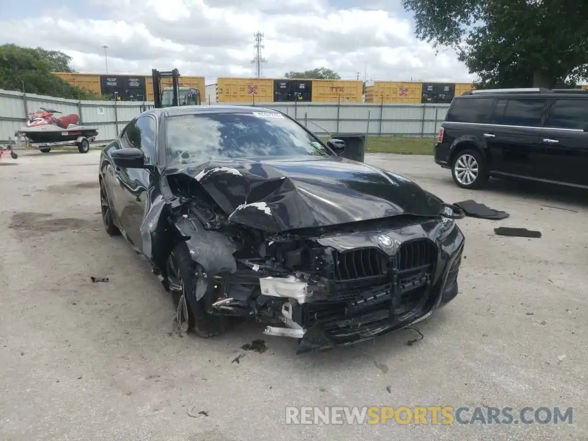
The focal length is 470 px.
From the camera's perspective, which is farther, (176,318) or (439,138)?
(439,138)

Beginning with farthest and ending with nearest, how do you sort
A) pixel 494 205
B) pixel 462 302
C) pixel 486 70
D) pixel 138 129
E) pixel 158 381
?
pixel 486 70 > pixel 494 205 > pixel 138 129 > pixel 462 302 > pixel 158 381

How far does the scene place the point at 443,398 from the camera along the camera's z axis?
279cm

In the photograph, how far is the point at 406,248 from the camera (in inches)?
121

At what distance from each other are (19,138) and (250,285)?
1868 centimetres

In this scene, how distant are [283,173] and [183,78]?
2869cm

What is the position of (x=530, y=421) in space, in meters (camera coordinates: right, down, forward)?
(1.30, 1.11, 2.60)

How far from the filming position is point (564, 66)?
13.8 metres

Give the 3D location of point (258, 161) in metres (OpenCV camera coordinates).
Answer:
(-0.30, -0.51, 4.05)

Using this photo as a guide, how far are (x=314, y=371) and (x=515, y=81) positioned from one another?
51.5 ft

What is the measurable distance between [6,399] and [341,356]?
2072mm

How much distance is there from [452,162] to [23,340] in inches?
333

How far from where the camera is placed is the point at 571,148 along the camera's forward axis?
7578 mm

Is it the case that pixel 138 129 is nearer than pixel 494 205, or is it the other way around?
pixel 138 129

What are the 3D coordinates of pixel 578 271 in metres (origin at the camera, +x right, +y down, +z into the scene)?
(3.00, 0.53, 4.96)

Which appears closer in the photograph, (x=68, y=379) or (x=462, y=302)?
(x=68, y=379)

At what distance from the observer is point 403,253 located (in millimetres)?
3057

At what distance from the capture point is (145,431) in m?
2.50

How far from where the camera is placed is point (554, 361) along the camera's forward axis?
319 centimetres

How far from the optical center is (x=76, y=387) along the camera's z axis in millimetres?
2883

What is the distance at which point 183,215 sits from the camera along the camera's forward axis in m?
3.50

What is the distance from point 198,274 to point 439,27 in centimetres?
1627

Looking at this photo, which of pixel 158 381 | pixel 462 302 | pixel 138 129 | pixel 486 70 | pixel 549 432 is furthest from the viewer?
pixel 486 70
